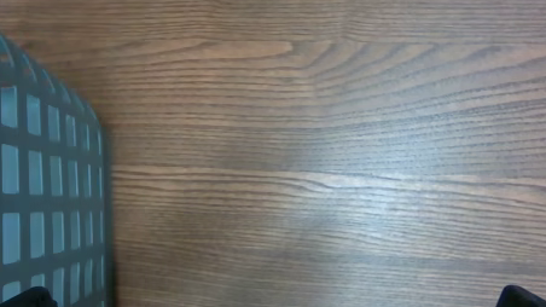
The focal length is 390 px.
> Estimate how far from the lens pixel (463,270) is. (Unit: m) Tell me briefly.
Around 0.336 m.
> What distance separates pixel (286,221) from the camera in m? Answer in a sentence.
It's roughly 0.353 m from the lens.
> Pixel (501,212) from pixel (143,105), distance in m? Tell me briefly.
Roughly 0.340 m.
